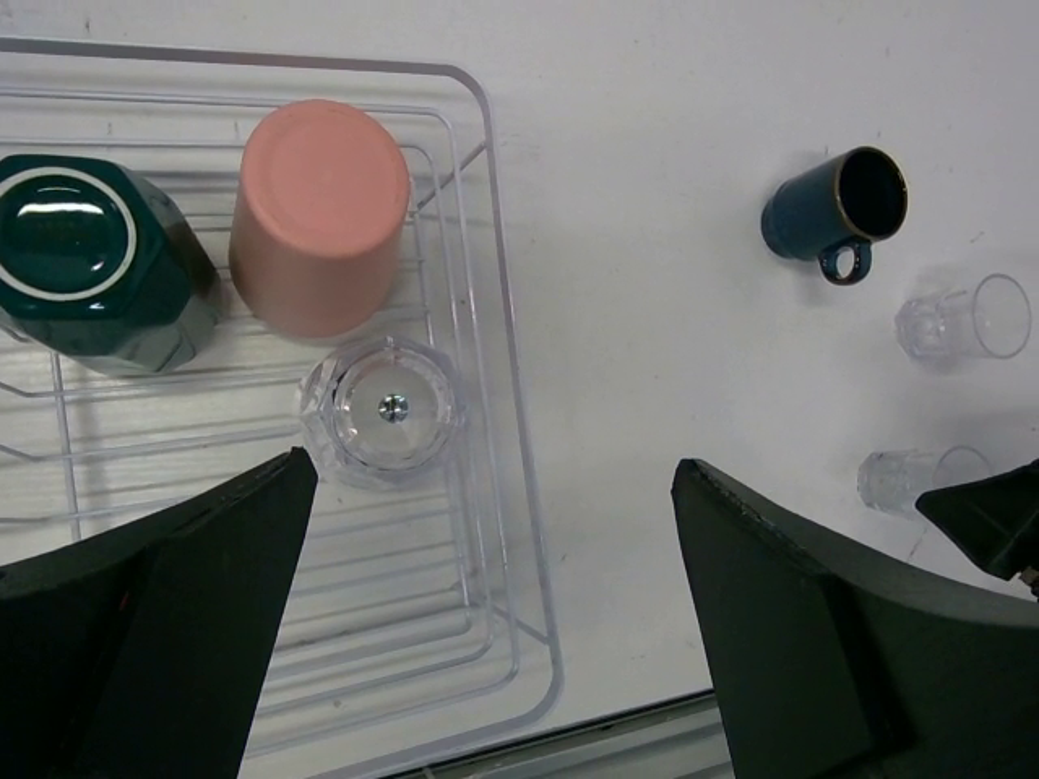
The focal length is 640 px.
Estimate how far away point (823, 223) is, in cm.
42.3
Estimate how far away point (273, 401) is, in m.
0.365
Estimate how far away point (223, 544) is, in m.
0.105
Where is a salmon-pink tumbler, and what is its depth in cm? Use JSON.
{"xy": [322, 187], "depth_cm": 23.3}
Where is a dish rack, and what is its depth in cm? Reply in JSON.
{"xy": [416, 653], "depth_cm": 38.7}
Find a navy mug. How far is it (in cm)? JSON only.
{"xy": [841, 218], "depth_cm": 41.1}
